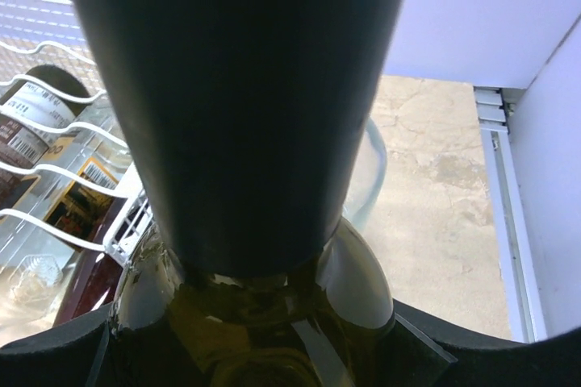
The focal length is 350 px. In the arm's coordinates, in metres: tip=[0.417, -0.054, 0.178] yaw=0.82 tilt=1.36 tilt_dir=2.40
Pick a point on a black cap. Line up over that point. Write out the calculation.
Black cap: at (240, 78)
Going straight down, the gripper lands at: (268, 362)
Offset right in the picture: about 0.006 m, ignoring height (the point only appears left of the landing spot because of the viewpoint)
Offset up in the picture: about -0.021 m, ignoring height (the point only appears above the landing spot because of the viewpoint)
Picture right, in the arm's axes = (cos(yaw), sin(yaw)) = (cos(0.82), sin(0.82)) = (0.682, 0.731)
Picture up, in the arm's axes = (-sin(yaw), cos(yaw)) = (-0.731, 0.682)
Move = offset right * picture right + offset up * picture up = 0.006 * (0.682, 0.731) + (-0.021) * (-0.731, 0.682) = (0.019, -0.010) m
Goal = tip + move = (0.417, -0.054) + (0.019, -0.010) = (0.436, -0.064) m
Distance to move = sqrt(0.019^2 + (-0.010)^2) = 0.021 m
Lined up before moving (within 0.02 m)? 0.021 >= 0.02, so no
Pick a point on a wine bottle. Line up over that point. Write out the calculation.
Wine bottle: at (10, 268)
Going straight down, the gripper lands at: (268, 362)
Offset right in the picture: about -0.186 m
Offset up in the picture: about 0.055 m
Picture right, in the arm's axes = (cos(yaw), sin(yaw)) = (cos(0.82), sin(0.82)) = (0.682, 0.731)
Picture up, in the arm's axes = (-sin(yaw), cos(yaw)) = (-0.731, 0.682)
Move = offset right * picture right + offset up * picture up = -0.186 * (0.682, 0.731) + 0.055 * (-0.731, 0.682) = (-0.167, -0.098) m
Goal = tip + move = (0.417, -0.054) + (-0.167, -0.098) = (0.250, -0.152) m
Distance to move = sqrt((-0.167)^2 + (-0.098)^2) = 0.194 m
Lined up before moving (within 0.02 m)? 0.194 >= 0.02, so no
